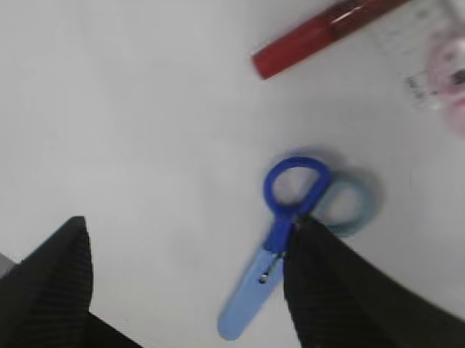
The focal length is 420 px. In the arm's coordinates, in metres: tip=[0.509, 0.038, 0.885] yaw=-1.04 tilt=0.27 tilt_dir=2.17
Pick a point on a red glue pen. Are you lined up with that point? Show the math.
Red glue pen: at (344, 19)
Going straight down, the gripper lands at: (234, 108)
Offset right in the picture ≈ 0.043 m
Offset up in the picture ≈ 0.046 m
Picture right, in the arm's axes = (cos(yaw), sin(yaw)) = (cos(-1.04), sin(-1.04)) = (0.506, -0.862)
Picture up, in the arm's axes = (-sin(yaw), cos(yaw)) = (0.862, 0.506)
Move = offset right × picture right + offset up × picture up = 0.043 × (0.506, -0.862) + 0.046 × (0.862, 0.506) = (0.061, -0.014) m
Target = tip + move = (0.509, 0.038) + (0.061, -0.014) = (0.570, 0.024) m
Length of the move = √(0.061² + (-0.014)²) = 0.063 m
Lined up (within 0.02 m)? 0.063 ≥ 0.02, so no
